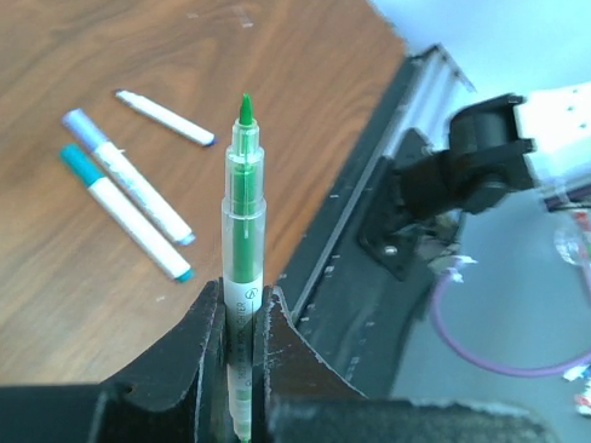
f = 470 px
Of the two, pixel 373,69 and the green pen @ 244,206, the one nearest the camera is the green pen @ 244,206.
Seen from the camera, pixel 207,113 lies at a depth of 40.0 cm.
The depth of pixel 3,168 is 28.4 cm.
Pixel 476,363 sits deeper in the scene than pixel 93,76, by 18.2 cm.
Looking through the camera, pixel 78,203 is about 30.7 cm away.
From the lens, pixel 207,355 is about 8.8 cm away.
